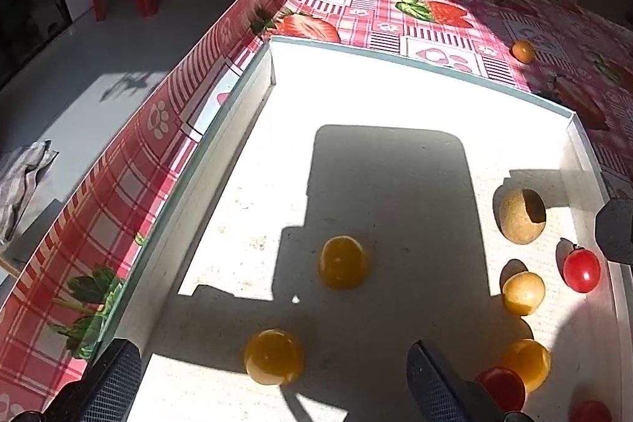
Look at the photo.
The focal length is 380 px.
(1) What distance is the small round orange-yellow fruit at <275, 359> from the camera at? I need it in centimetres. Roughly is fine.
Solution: 13
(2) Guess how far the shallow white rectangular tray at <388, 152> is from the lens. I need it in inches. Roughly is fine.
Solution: 8
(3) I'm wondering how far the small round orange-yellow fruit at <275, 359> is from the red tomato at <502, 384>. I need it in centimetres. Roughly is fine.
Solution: 8
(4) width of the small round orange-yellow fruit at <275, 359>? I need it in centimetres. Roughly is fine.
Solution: 2
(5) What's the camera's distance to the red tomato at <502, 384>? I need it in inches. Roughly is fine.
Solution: 4
